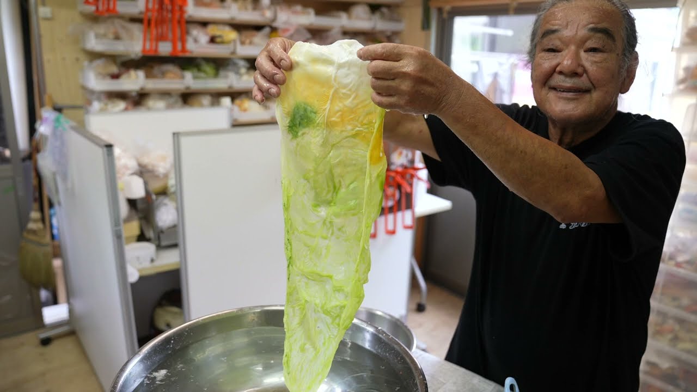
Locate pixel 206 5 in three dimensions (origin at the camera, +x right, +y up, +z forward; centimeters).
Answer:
(-92, 123, 341)

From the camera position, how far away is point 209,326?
3.86ft

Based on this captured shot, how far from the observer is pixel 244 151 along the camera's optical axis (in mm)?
2246

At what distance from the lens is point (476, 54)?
12.7 feet

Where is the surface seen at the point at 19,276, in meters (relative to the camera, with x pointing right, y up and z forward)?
(-2.03, -0.49, 3.25)

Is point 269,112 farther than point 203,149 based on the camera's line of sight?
Yes

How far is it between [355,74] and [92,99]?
9.75 ft

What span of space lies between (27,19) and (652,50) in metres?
3.87

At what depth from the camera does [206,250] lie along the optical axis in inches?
89.1

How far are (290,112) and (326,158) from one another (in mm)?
112

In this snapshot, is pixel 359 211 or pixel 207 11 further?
pixel 207 11

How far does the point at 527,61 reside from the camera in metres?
1.37

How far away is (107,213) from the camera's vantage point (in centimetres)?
207

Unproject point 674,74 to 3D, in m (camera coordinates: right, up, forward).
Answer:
(1.39, 0.51, 2.24)

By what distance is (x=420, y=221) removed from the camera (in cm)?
437

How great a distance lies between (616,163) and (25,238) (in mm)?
3267

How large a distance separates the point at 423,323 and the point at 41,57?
9.86ft

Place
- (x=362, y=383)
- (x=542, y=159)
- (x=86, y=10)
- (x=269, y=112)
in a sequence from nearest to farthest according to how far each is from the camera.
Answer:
(x=542, y=159)
(x=362, y=383)
(x=86, y=10)
(x=269, y=112)

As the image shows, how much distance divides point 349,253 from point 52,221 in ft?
12.0

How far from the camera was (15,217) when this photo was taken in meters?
3.18

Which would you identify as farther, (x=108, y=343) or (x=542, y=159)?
(x=108, y=343)

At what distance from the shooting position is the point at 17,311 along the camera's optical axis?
3285 millimetres

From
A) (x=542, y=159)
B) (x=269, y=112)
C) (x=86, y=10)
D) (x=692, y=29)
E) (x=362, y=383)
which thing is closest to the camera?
(x=542, y=159)
